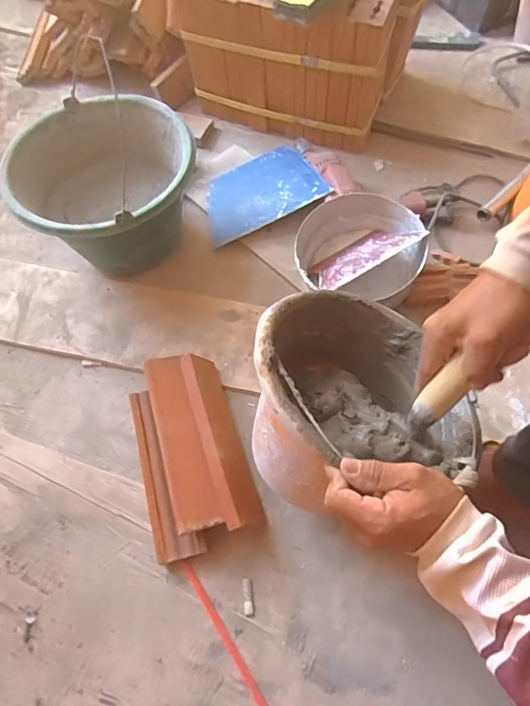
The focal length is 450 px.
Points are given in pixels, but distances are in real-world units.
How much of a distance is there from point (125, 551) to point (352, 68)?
0.785 m

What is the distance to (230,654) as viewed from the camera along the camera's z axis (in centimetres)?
52.4

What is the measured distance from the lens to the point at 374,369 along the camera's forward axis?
575mm

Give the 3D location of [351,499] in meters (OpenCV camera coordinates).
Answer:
(0.069, 0.117, 0.363)

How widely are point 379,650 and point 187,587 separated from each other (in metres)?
0.237

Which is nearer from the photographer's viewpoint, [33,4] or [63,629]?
[63,629]

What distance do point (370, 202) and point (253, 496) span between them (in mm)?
470

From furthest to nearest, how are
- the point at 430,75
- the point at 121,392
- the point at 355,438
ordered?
1. the point at 430,75
2. the point at 121,392
3. the point at 355,438

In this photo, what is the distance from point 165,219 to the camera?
67.1 centimetres

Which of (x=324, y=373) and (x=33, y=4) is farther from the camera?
(x=33, y=4)

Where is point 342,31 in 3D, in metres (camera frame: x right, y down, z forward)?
(0.116, -0.479, 0.681)

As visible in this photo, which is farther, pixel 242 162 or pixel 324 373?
pixel 242 162

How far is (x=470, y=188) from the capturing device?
798 millimetres

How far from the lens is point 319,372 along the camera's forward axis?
1.893 ft

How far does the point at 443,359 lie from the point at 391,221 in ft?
1.190

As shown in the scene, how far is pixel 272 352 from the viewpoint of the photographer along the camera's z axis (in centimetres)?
42.9

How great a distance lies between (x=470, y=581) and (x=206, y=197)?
0.709m

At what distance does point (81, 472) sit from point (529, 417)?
2.000 feet

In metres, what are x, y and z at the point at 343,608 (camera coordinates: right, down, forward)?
(0.093, 0.304, 0.536)

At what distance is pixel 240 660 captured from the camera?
52.1 centimetres

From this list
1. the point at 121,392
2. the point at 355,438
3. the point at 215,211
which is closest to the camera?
the point at 355,438

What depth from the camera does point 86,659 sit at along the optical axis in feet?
1.734

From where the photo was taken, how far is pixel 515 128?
840 millimetres
